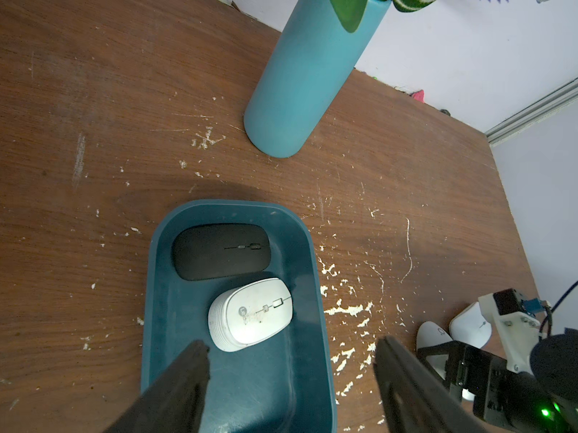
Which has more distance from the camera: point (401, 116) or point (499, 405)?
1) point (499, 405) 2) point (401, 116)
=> 2) point (401, 116)
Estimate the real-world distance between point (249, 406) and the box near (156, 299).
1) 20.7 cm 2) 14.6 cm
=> 2) 14.6 cm
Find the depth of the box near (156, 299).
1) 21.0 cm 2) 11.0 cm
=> 1) 21.0 cm
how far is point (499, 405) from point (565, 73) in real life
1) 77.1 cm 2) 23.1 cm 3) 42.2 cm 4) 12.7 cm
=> 1) 77.1 cm
